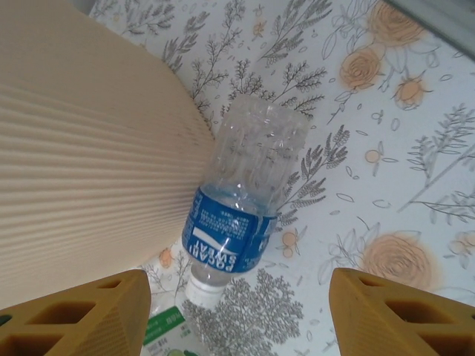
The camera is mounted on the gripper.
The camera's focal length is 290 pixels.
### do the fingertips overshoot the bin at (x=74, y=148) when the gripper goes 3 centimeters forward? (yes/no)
No

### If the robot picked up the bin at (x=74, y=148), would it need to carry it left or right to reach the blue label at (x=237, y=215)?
Right

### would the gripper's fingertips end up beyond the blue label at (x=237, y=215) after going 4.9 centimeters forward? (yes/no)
No

